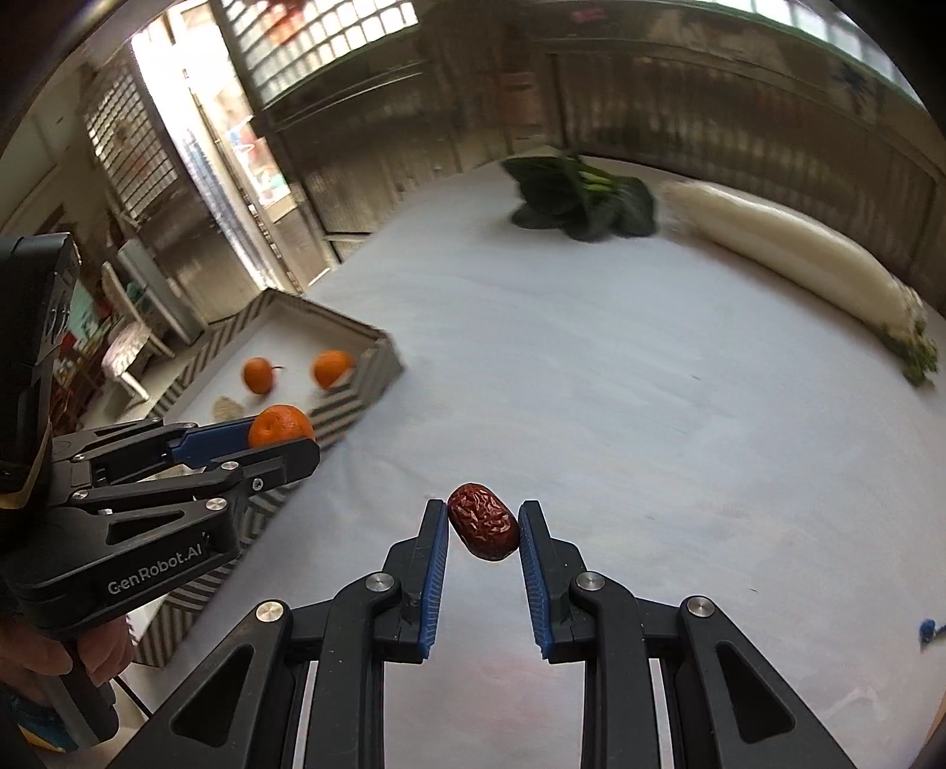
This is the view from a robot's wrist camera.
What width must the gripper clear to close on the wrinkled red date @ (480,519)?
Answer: I'd put it at 2 cm.
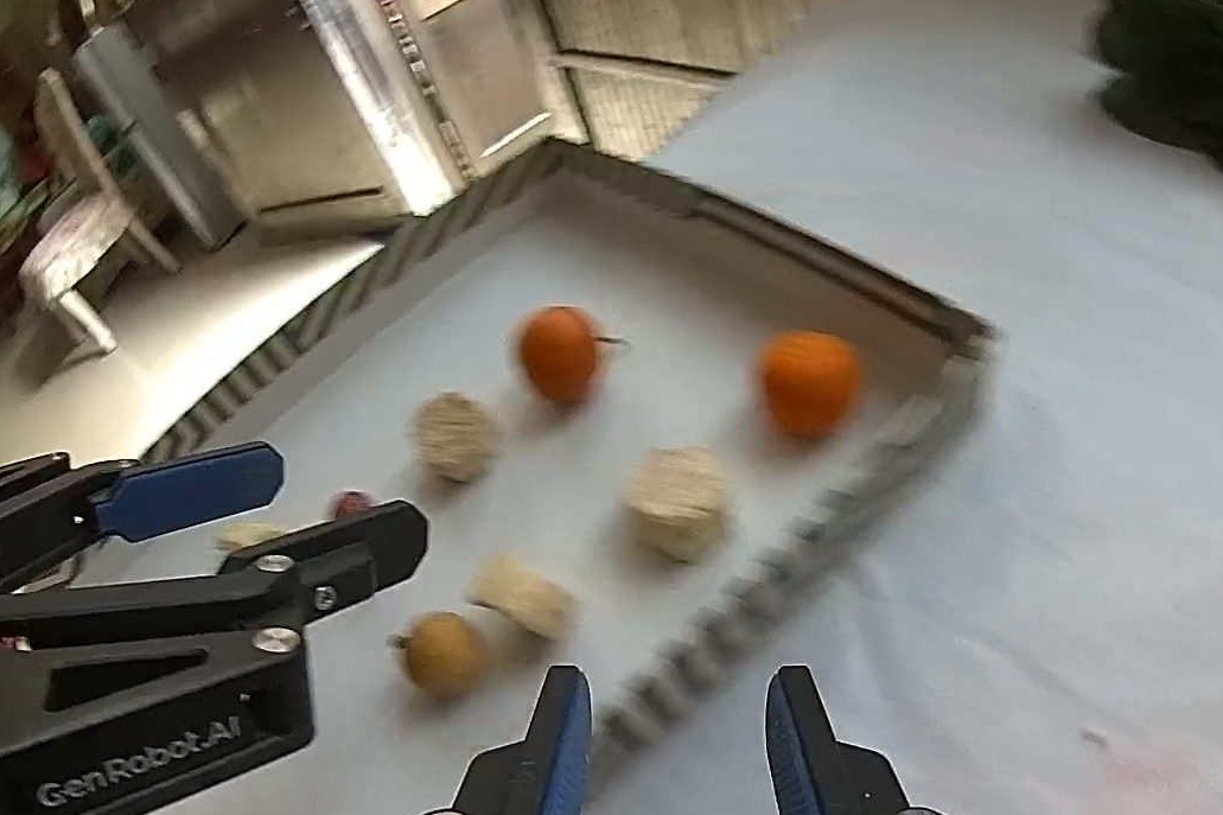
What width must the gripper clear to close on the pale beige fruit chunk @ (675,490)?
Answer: I'd put it at 3 cm.
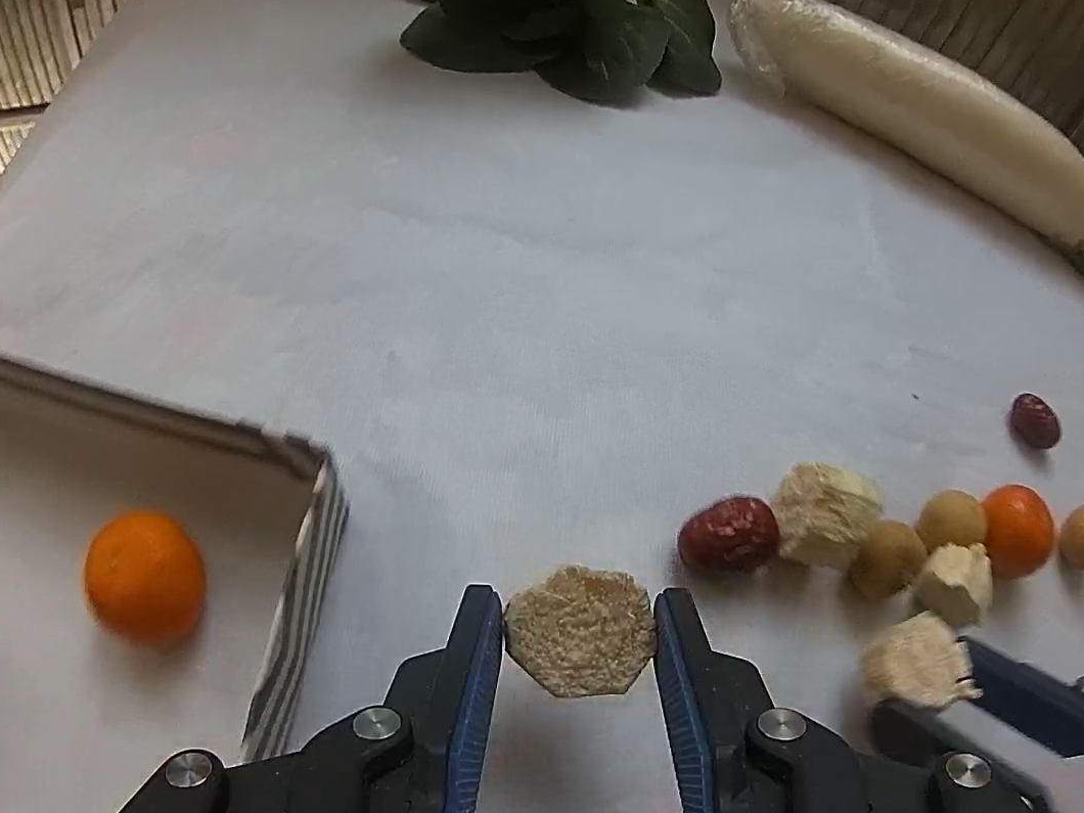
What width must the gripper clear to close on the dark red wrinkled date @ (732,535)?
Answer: I'd put it at 2 cm.
